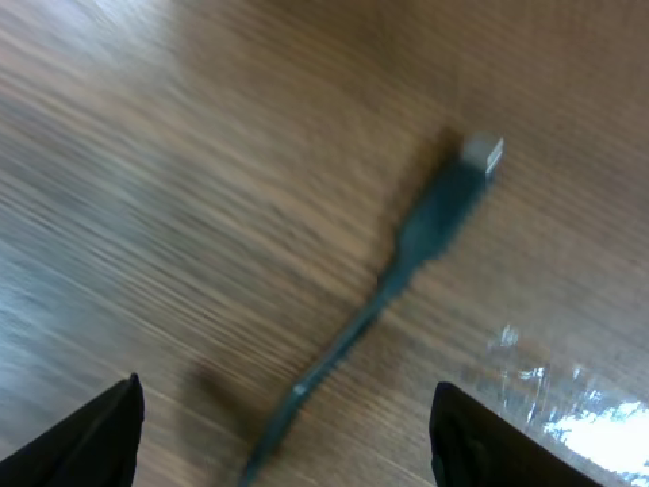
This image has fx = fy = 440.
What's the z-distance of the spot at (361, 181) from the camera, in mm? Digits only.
109

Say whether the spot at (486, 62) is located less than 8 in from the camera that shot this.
yep

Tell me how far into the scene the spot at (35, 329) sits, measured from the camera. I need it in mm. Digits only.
110

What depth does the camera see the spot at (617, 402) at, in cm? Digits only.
11.4

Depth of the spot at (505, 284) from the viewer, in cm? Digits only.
11.2

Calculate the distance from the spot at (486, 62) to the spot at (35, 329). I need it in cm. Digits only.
13.3

